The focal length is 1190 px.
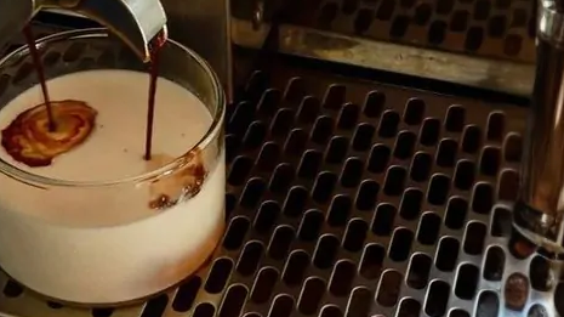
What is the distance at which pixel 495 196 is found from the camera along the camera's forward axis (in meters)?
0.52

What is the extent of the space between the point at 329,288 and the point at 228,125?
111mm

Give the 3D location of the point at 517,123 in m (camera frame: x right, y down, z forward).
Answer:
(0.11, -0.02, 0.56)

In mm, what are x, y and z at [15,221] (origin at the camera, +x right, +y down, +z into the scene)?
(-100, 24, 443)

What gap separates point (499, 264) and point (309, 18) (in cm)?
15

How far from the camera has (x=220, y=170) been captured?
469 millimetres

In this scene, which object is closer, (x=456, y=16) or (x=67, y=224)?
(x=67, y=224)

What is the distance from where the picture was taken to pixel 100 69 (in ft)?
1.69

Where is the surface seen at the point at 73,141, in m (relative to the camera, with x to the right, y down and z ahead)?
(-0.08, -0.01, 0.48)

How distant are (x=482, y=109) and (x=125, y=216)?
0.66ft

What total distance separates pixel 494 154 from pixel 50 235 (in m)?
0.21

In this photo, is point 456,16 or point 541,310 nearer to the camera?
point 541,310

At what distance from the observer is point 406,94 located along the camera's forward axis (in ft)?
1.88

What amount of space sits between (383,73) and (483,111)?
5cm

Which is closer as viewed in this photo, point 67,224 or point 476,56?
point 67,224

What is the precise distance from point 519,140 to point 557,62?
0.10 meters

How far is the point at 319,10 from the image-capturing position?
564 millimetres

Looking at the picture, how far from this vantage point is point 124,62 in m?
0.51

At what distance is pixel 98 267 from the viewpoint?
45 cm

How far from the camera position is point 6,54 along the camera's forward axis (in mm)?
526

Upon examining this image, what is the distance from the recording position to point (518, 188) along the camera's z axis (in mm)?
520
